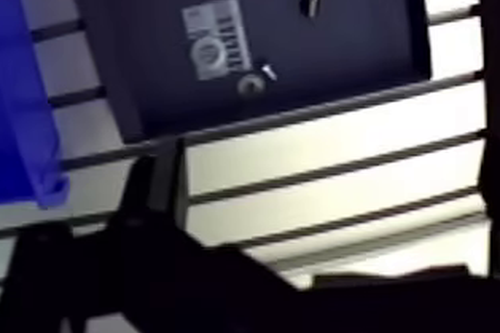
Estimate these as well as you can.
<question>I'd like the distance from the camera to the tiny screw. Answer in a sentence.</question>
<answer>The tiny screw lies at roughly 402 mm from the camera.</answer>
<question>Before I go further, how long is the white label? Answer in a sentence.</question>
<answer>In the real world, the longest dimension of the white label is about 50 mm.</answer>
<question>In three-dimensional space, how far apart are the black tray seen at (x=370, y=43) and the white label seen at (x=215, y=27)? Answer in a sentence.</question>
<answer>The segment joining the black tray and the white label has a length of 104 mm.</answer>
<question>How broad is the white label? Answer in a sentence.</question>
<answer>A grasp on the white label requires a jaw opening of about 34 mm.</answer>
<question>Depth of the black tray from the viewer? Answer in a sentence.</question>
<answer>Looking through the camera, the black tray is about 402 mm away.</answer>
